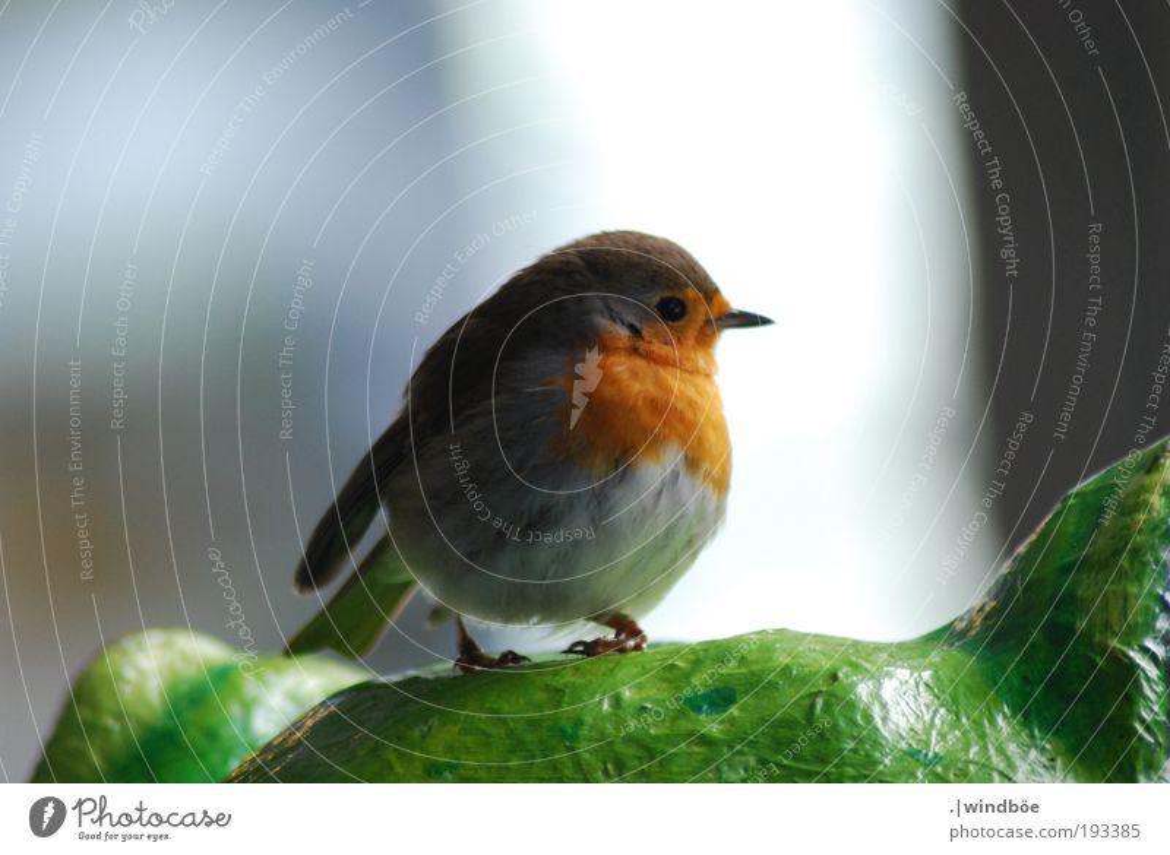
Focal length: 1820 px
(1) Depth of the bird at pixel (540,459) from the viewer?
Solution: approx. 16.2 inches
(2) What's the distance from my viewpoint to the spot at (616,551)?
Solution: approx. 16.4 inches
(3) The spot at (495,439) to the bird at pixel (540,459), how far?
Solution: approx. 0.5 inches
